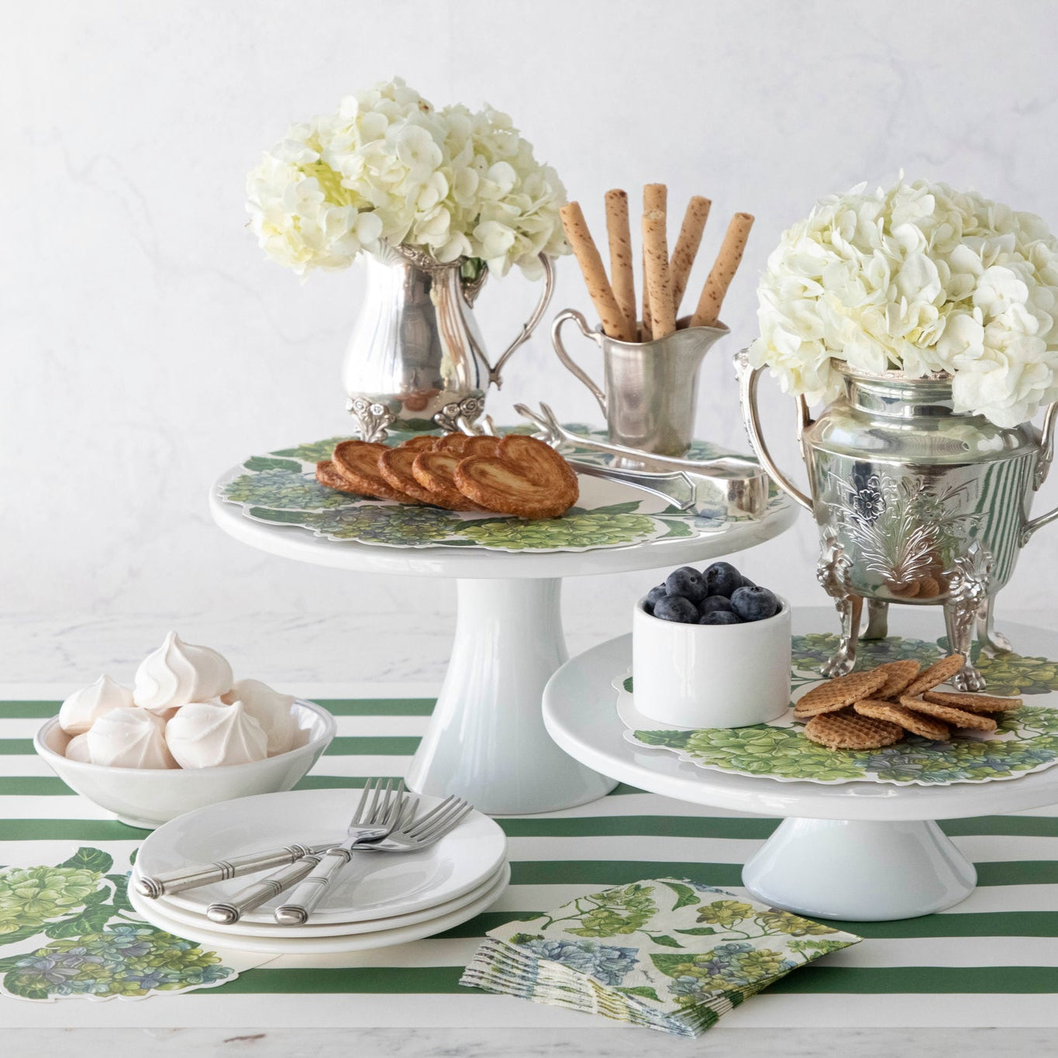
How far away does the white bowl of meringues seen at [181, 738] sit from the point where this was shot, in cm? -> 112.0 centimetres
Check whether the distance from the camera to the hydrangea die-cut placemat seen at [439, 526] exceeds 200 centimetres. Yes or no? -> No
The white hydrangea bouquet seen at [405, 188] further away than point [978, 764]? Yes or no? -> Yes
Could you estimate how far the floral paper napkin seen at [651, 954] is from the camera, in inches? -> 39.3 inches
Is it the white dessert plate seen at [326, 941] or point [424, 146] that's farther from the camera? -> Point [424, 146]
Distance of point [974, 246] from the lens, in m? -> 1.016 metres
